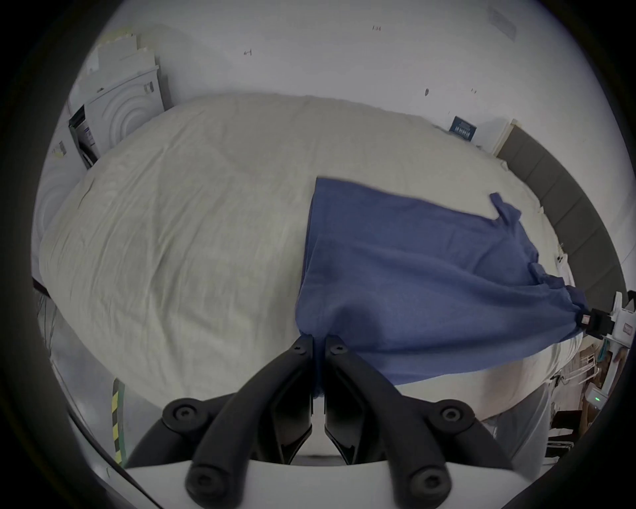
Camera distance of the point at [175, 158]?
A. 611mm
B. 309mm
B. 309mm
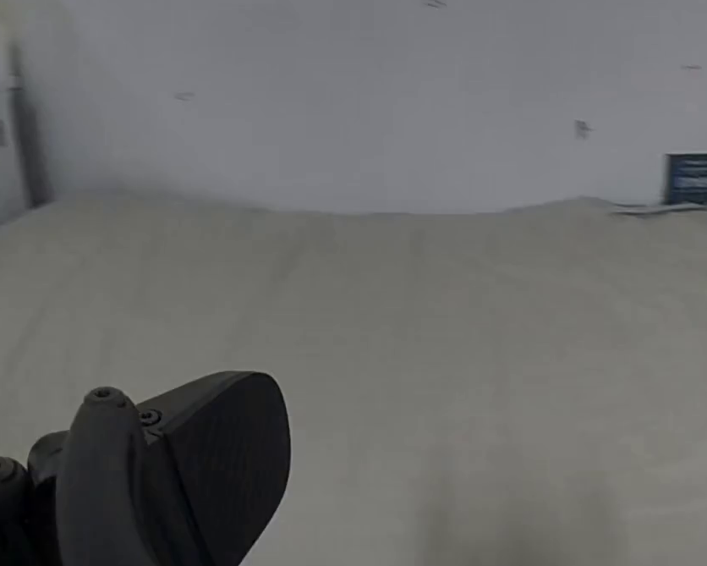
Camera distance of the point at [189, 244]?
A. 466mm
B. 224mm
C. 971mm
C. 971mm
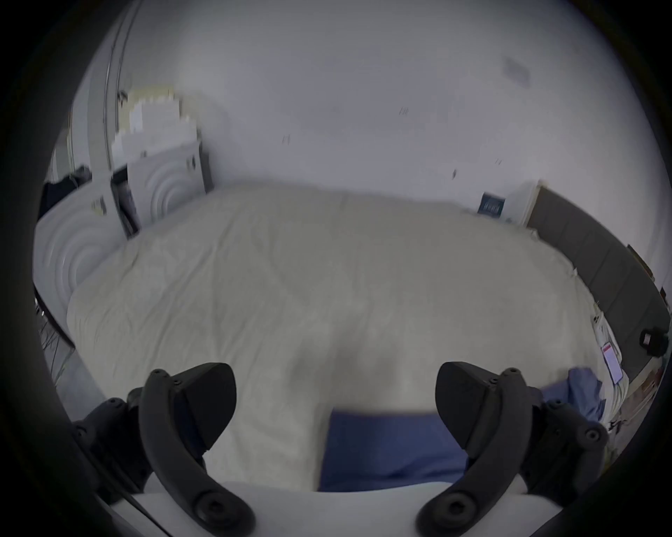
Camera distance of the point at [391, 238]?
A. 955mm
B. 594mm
B. 594mm
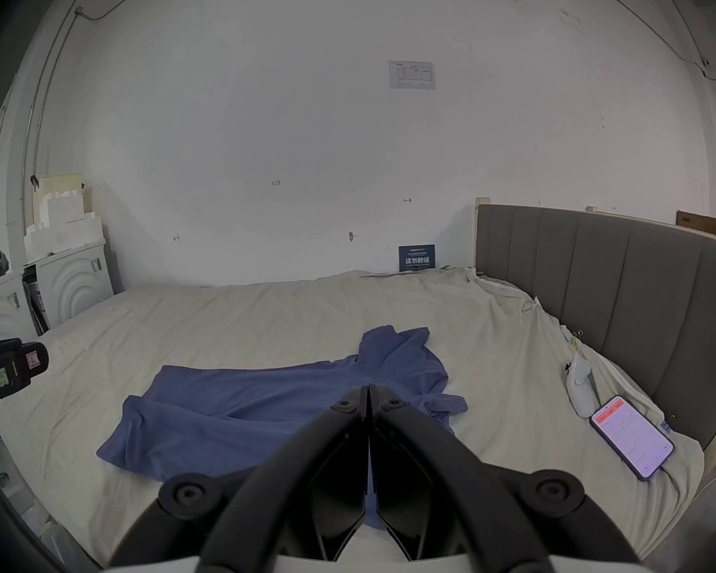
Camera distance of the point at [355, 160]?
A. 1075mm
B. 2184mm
A. 1075mm
